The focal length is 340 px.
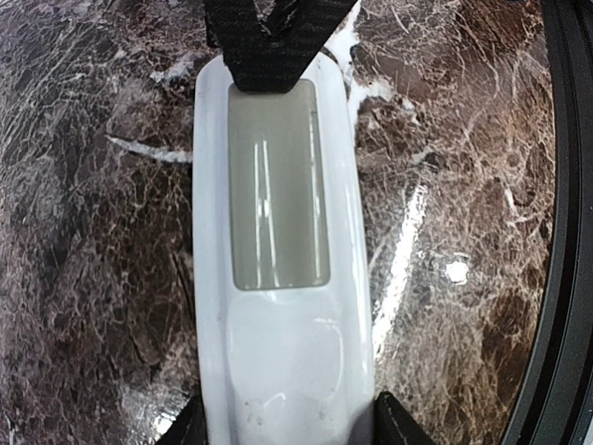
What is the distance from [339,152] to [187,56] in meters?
0.078

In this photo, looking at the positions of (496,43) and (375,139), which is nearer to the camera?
(375,139)

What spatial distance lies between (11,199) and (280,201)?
11.1 centimetres

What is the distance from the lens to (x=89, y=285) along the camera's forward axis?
99 mm

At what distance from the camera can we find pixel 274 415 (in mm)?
77

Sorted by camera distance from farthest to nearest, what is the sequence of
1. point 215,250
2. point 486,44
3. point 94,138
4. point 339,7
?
point 486,44 > point 94,138 > point 215,250 > point 339,7

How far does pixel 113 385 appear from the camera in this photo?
9.2cm

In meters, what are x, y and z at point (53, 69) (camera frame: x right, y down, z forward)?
(-0.110, -0.071, 0.117)

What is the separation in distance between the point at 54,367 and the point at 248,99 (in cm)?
11.1

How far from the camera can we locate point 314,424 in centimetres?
7.7

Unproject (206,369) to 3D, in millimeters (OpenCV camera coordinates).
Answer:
(-24, 39, 83)

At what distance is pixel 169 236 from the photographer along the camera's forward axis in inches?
4.15

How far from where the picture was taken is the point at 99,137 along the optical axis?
0.111 m

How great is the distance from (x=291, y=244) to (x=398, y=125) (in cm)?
6.9

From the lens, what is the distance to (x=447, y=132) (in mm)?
123

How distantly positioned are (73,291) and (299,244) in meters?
0.081

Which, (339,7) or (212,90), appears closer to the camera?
(339,7)

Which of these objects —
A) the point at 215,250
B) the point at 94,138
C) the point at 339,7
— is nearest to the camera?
the point at 339,7

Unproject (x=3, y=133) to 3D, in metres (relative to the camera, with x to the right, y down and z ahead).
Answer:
(-0.129, -0.040, 0.109)

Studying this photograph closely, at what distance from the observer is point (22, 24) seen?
0.404 ft

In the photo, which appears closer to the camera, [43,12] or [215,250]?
[215,250]

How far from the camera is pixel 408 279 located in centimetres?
10.9
